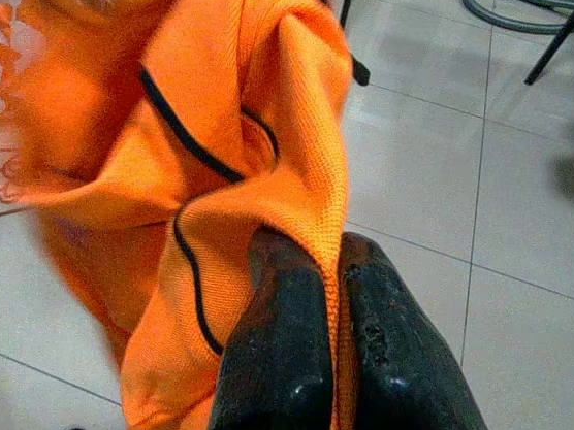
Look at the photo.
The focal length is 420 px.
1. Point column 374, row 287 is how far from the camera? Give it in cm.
6.9
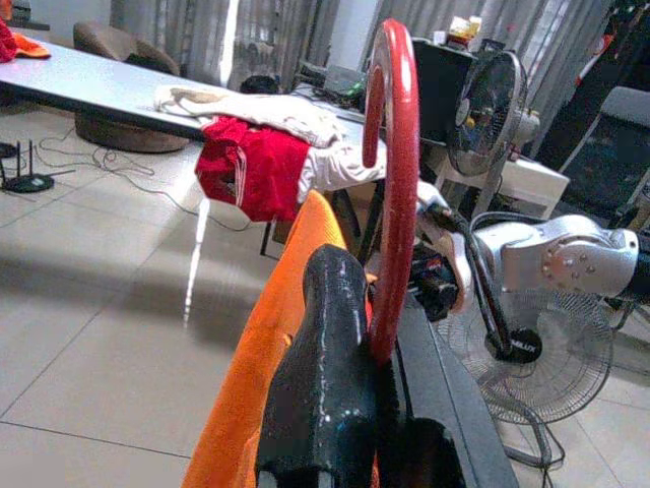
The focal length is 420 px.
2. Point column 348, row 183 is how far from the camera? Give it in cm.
92.3
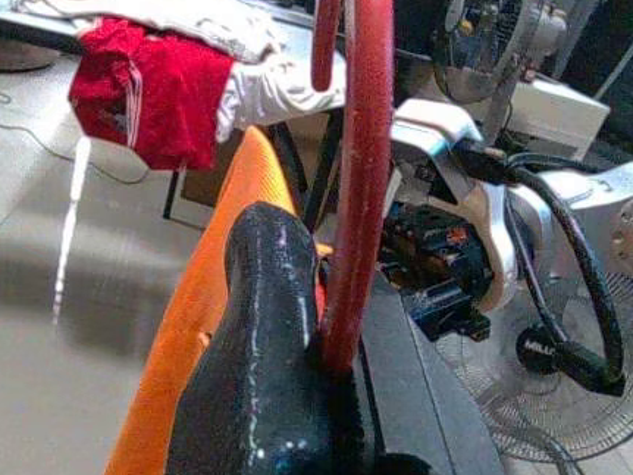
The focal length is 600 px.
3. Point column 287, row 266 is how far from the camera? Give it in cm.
8.2
